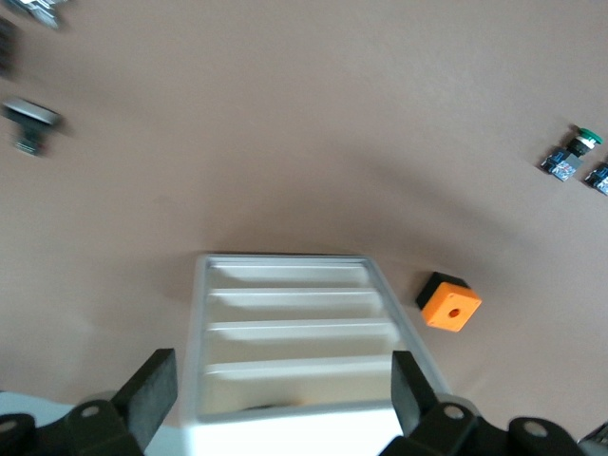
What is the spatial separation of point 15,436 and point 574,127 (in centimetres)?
72.1

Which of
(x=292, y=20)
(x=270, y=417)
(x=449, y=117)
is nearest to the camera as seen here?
(x=270, y=417)

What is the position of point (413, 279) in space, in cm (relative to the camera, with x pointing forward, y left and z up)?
(68.8, -19.9, -8.9)

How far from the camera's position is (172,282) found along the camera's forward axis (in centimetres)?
61.3

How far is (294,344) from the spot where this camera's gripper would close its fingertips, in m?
0.324

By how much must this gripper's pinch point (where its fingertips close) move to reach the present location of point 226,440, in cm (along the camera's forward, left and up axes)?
(19.5, 6.9, -14.2)

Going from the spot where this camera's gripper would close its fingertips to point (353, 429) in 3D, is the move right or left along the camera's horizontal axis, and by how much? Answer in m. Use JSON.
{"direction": "right", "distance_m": 0.060}

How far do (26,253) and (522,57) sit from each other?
774 mm

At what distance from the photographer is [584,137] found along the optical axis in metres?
0.566

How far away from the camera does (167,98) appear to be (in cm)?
47.0

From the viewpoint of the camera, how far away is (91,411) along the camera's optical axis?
106mm

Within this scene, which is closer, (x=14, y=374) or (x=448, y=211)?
(x=448, y=211)

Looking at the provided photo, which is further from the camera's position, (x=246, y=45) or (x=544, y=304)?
(x=544, y=304)

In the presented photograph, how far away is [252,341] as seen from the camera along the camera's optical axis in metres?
0.468

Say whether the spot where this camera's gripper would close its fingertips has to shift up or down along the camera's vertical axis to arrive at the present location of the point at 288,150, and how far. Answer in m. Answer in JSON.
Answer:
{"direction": "up", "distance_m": 0.179}

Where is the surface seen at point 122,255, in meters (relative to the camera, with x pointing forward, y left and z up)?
(0.574, 0.290, -0.036)

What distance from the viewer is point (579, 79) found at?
53.4 cm

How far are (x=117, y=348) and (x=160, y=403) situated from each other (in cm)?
62.5

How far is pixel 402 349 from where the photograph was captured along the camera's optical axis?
1.600 ft

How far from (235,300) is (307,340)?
0.401 ft

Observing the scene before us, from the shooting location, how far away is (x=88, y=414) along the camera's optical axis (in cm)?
10.5

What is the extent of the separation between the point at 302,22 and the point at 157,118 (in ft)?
0.727

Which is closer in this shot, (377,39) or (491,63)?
(377,39)

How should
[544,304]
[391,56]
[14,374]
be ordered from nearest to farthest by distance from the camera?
1. [391,56]
2. [14,374]
3. [544,304]

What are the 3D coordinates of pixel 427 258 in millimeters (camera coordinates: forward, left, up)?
(667, -219, -49)

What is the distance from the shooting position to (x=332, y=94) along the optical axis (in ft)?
1.630

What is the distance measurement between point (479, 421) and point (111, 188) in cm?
53.9
